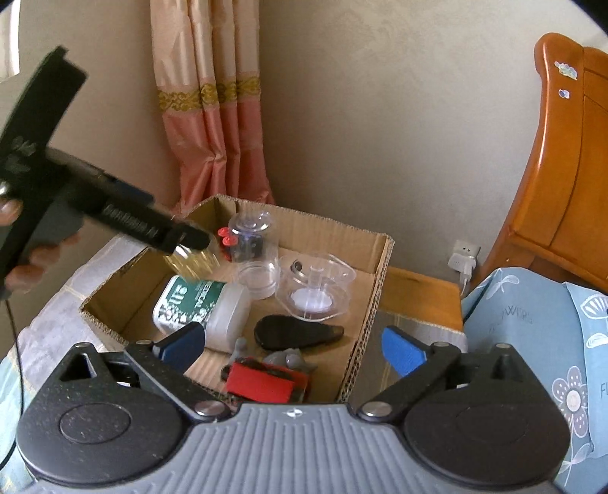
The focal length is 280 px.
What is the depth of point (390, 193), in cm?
79.8
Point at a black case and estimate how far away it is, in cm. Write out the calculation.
Pixel: (296, 334)
Edge pixels: (253, 333), (344, 333)
Span in the image = 344 - 253 = 91 px
True span ≈ 8.6 cm
Distance = focal length · true span / span in the image = 280 · 8.6 / 91 = 26.5 cm
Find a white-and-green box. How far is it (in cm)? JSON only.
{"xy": [201, 304], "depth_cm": 24.9}
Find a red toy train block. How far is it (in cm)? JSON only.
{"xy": [265, 385], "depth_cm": 15.9}
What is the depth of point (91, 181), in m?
0.12
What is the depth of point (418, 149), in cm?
68.0
